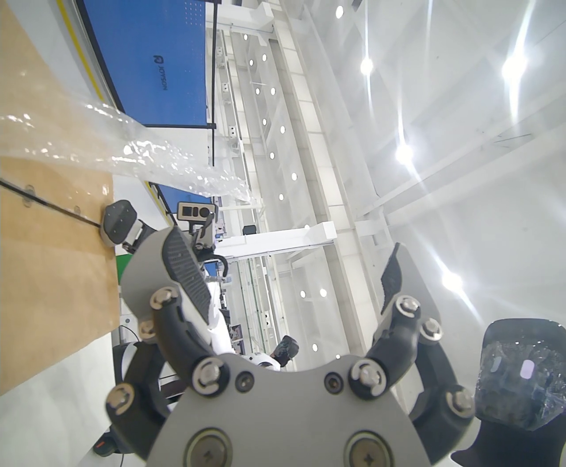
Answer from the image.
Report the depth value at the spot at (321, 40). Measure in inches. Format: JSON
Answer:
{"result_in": 213}
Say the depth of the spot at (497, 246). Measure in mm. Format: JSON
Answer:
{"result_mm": 3263}
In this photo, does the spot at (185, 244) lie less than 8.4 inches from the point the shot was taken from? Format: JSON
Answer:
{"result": true}
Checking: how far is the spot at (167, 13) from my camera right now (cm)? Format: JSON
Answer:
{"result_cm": 154}
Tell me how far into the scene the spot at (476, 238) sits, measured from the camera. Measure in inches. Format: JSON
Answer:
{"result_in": 138}
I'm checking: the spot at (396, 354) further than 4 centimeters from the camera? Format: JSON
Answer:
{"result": true}
